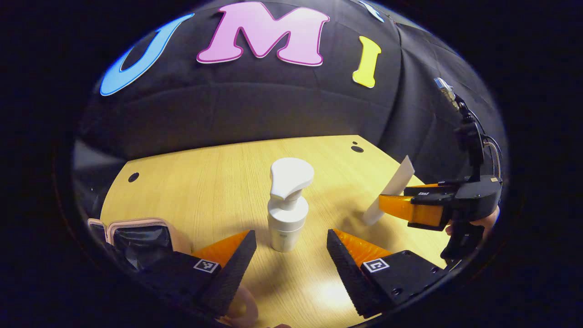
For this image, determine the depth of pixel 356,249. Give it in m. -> roughly 0.094m
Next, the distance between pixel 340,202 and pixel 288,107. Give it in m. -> roughly 0.367m
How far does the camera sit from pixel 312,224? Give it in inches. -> roughly 11.0in
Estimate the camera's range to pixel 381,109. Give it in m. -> roughly 0.591m
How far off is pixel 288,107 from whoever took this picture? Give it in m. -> roughly 0.452m
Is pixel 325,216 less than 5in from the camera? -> nope
